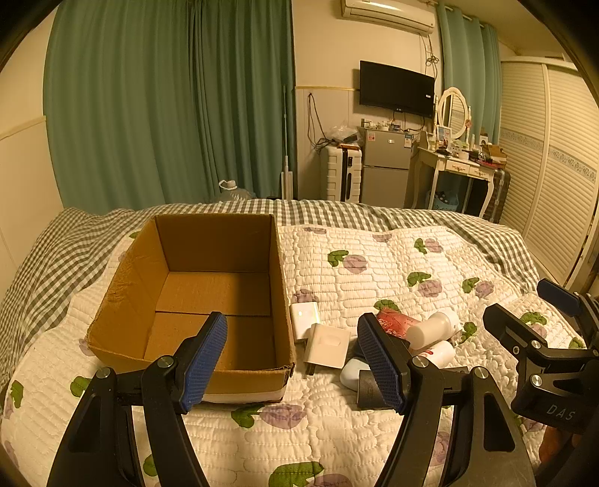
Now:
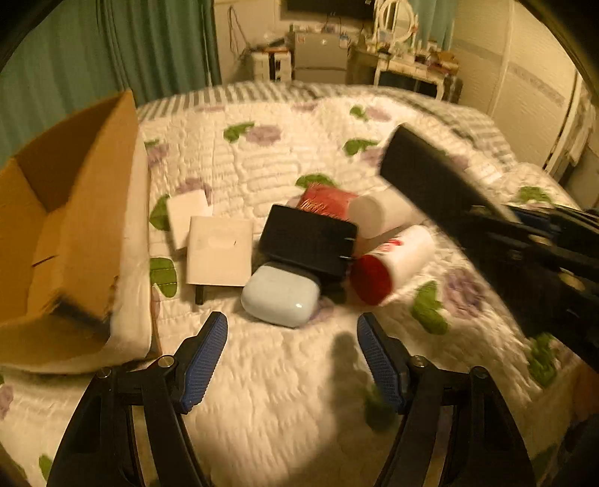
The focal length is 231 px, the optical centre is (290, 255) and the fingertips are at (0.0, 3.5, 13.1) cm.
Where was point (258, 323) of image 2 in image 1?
[347, 390]
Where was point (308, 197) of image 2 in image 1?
[381, 317]
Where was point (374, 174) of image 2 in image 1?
[424, 302]
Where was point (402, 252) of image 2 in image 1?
[432, 357]
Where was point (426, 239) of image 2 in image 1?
[449, 350]
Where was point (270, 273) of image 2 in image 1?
[359, 364]
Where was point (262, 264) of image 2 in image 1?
[352, 357]
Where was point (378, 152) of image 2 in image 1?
[429, 284]
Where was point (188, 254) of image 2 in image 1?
[310, 345]
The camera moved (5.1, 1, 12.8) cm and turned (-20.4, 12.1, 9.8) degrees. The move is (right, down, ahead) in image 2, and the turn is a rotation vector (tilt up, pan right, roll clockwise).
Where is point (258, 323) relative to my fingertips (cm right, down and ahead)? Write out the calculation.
Same point in image 1: (347, 390)
Lens distortion: too large to triangulate
Estimated depth ≈ 14.3 cm
Right of the camera ≈ -2.1 cm
Down from the camera ≈ 4.4 cm
From the fingertips = (right, down, depth) - fingertips = (-2.1, 4.4, 14.3) - (0.0, 3.5, 13.1) = (-2.1, 0.9, 1.2) cm
Between the fingers? maybe
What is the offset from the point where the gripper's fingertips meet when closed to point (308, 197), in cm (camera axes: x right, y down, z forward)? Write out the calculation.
Same point in image 1: (381, 317)
Lens distortion: too large to triangulate
Estimated depth ≈ 21.4 cm
Right of the camera = (x - centre x) · depth / focal length = (308 - 290) · 21.4 / 231 = 1.7 cm
Down from the camera = (y - centre y) · depth / focal length = (197 - 255) · 21.4 / 231 = -5.4 cm
From the fingertips = (right, down, depth) - fingertips = (1.7, -5.4, 21.4) - (0.0, 3.5, 13.1) = (1.7, -8.9, 8.3) cm
Between the fingers? no
